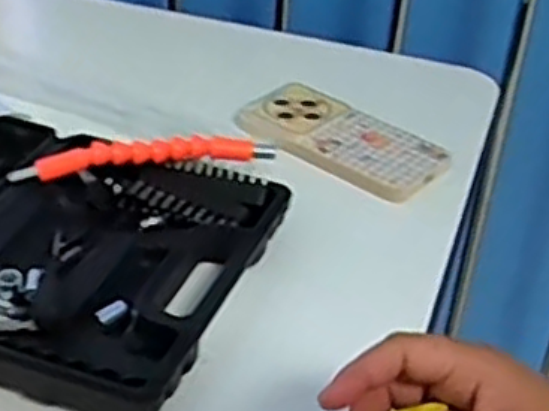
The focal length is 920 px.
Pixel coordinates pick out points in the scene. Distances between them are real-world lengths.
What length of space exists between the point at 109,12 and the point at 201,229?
1.557ft

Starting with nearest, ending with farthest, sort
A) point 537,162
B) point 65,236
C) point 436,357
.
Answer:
1. point 436,357
2. point 65,236
3. point 537,162

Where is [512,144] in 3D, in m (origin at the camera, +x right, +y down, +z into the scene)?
(0.348, -0.090, 1.352)

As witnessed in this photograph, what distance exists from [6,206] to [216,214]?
0.130 meters

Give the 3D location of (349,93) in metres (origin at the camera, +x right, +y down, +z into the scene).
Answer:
(0.074, -0.110, 0.910)

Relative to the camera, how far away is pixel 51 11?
996 mm

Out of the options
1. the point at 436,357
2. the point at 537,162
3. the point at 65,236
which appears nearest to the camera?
the point at 436,357

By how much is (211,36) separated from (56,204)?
37.6 centimetres

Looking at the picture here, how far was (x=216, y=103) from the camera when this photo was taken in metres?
0.999

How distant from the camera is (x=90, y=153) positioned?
23.37 inches

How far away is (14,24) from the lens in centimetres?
102.3

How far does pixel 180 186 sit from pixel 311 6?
0.462 metres

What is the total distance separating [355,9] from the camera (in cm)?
98.3

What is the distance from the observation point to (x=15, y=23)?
1.022m

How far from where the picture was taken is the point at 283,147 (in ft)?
2.274

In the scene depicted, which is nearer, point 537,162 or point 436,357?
point 436,357

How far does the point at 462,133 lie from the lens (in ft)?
2.919

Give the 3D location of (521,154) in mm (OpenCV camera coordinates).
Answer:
(366, -75, 1367)

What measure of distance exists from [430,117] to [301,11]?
0.205 metres

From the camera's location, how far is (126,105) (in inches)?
41.23

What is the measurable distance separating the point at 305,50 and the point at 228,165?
0.307 m

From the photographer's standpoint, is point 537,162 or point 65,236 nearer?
point 65,236
